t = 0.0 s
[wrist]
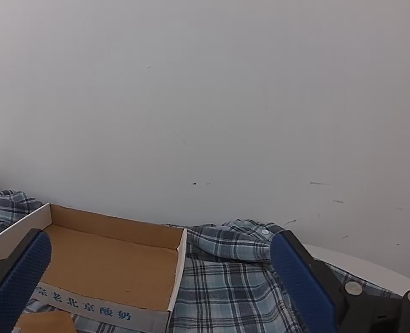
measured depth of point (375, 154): 51 cm
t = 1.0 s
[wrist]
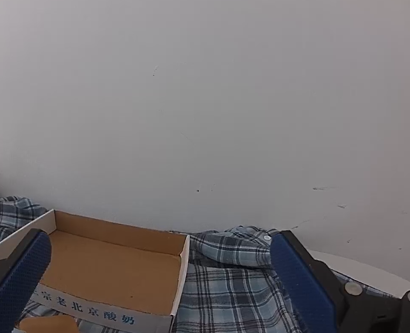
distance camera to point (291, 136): 48 cm
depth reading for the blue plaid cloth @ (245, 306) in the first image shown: 29 cm
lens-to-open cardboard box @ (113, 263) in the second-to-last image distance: 33 cm
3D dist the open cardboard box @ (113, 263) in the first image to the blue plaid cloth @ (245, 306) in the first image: 19 cm
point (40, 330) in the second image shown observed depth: 17 cm
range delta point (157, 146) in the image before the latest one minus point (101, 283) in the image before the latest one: 18 cm
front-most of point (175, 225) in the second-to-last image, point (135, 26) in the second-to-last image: Point (135, 26) in the second-to-last image
